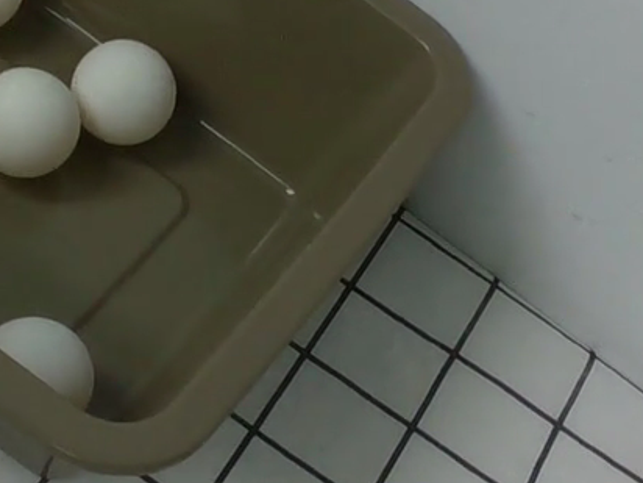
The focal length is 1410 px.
lens-to-point [478, 324] distance:
22.2 in.
proximity winner point [434, 302] vs point [598, 0]:
Point [598, 0].
camera range to point [161, 211]:
21.2 in.
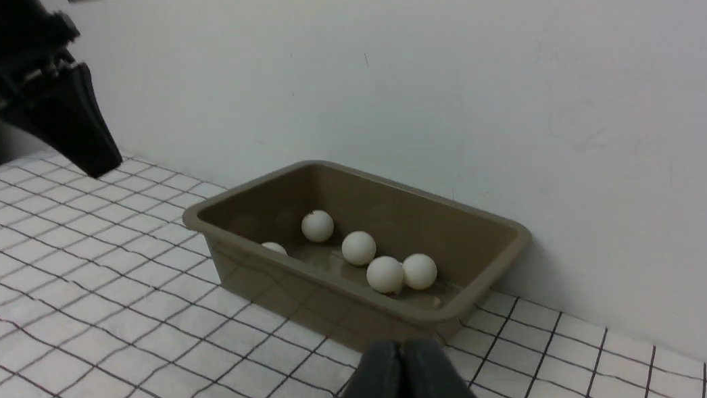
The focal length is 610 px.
lens-to-point [316, 192] distance:
29.9 in.
proximity winner point [551, 42] vs point [318, 264]:
Point [551, 42].
camera range to point [135, 369]:
20.9 in.
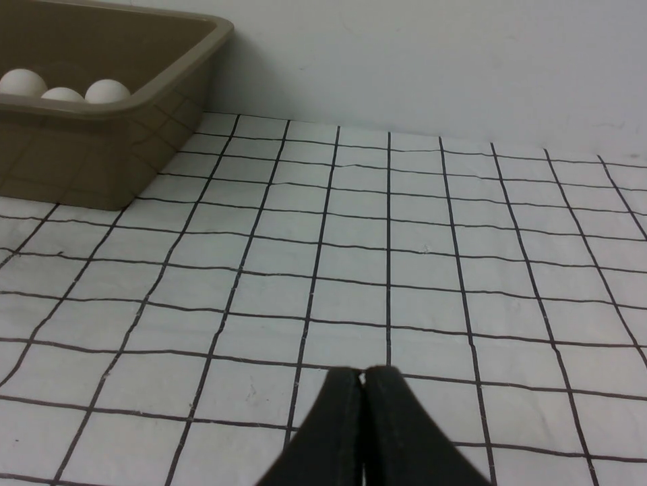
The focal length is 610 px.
lens-to-point [171, 133] distance:
19.2 in.
proximity winner point [610, 100] vs point [346, 359]:
Point [346, 359].
camera range to point [301, 393]:
12.2 in.
